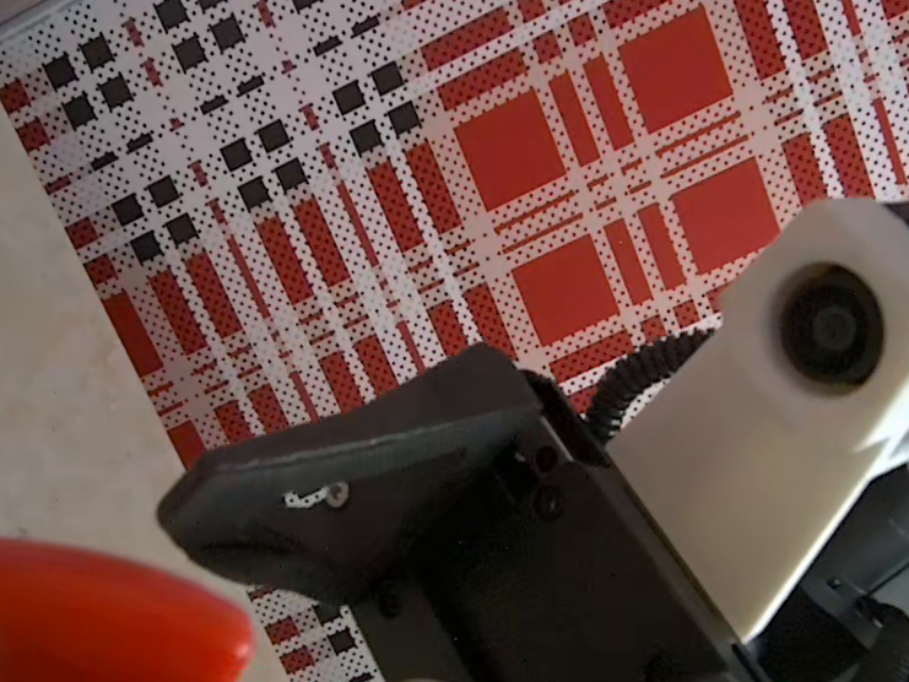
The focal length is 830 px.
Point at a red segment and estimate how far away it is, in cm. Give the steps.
Pixel: (670, 59)
Opposite edges: (634, 89), (717, 50)
Apparent size = √((717 − 634)² + (89 − 50)²) = 92 px
Physical size ≈ 6.9 cm
Depth = focal length × physical size / apparent size = 830 × 6.9 / 92 = 62.2 cm
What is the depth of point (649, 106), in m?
0.651
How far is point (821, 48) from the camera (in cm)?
63.9
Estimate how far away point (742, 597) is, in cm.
17.3
